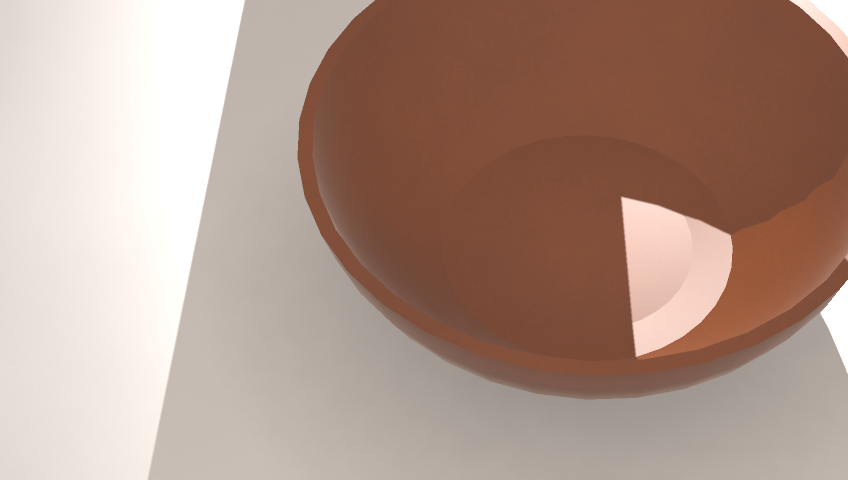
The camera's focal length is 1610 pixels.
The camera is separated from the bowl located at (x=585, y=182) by 35.9 centimetres.
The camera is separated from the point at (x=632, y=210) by 35.4 centimetres.
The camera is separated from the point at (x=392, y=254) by 33.6 centimetres.
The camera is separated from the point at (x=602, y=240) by 34.9 centimetres.
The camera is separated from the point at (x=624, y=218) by 35.2 centimetres.
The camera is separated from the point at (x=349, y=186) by 33.5 centimetres.
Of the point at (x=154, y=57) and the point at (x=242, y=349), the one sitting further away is the point at (x=154, y=57).
